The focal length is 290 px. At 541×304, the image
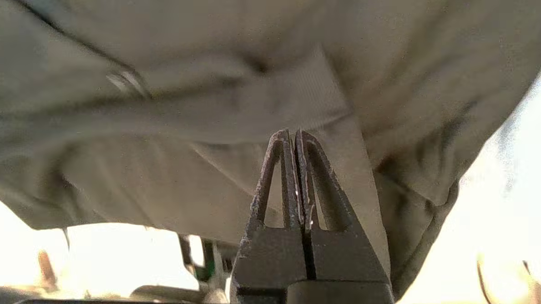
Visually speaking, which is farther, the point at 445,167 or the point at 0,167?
the point at 0,167

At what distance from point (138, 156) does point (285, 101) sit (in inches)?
6.62

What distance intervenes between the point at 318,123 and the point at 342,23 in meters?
0.084

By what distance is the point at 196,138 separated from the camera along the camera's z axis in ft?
0.856

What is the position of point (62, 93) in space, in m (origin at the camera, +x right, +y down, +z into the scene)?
(-0.229, -0.064, 0.316)

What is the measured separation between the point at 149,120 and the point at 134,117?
0.018 metres

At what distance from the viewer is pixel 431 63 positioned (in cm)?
21.7

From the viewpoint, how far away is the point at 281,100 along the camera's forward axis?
9.18 inches

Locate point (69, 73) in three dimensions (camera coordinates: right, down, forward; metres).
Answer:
(-0.214, -0.083, 0.306)

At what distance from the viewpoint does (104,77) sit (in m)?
0.301

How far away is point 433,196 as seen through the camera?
0.237m

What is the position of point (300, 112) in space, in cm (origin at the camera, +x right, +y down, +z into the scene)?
(2.3, -3.0, 22.7)

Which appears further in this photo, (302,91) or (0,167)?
(0,167)

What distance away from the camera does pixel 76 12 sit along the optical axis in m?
0.290

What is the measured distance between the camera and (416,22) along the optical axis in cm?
20.7

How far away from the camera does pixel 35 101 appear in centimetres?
32.5

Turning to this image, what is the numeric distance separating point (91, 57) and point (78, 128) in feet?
0.253

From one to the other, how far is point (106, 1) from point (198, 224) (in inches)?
9.34

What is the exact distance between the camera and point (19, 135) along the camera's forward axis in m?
0.331

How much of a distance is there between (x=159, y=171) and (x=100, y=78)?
118 mm
